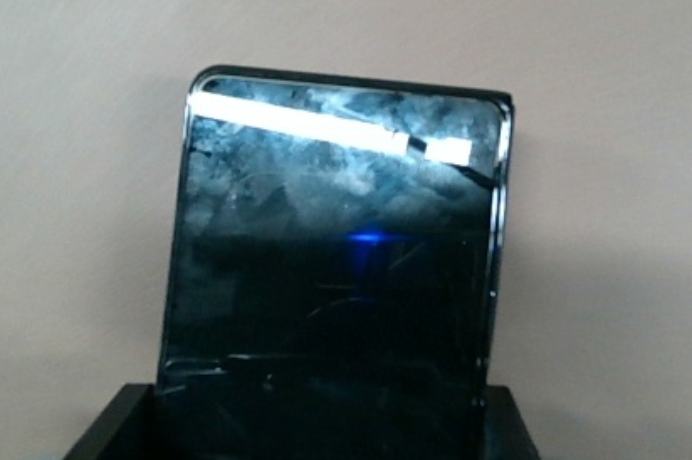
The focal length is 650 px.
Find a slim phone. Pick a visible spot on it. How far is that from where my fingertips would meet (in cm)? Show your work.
Where the fingertips would meet: pixel (320, 412), depth ≈ 16.4 cm
Slim phone: pixel (331, 297), depth ≈ 14.7 cm
Ahead = object depth - fingertip depth = 14.7 - 16.4 = -1.7 cm
Right of the fingertips ≈ 0.4 cm
Down from the fingertips ≈ -3.2 cm
Total distance = sqrt(ahead^2 + right^2 + down^2) = sqrt((-1.7)^2 + 0.4^2 + (-3.2)^2) = 3.6 cm
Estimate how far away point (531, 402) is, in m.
0.177
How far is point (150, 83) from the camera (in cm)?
17.0
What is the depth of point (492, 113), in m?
0.147
